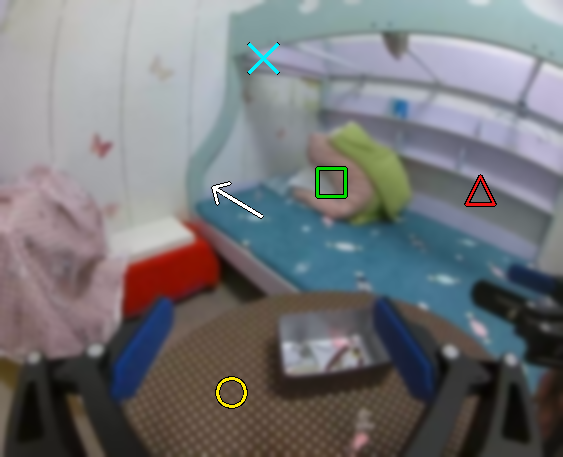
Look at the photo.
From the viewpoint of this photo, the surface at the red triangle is 1.20 m away.
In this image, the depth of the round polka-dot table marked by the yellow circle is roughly 0.26 m.
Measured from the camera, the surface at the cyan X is 1.34 m away.
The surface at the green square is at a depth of 1.44 m.
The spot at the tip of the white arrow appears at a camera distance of 1.54 m.
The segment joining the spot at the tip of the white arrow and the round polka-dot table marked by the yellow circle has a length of 1.41 m.
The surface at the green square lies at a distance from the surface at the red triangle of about 1.00 m.
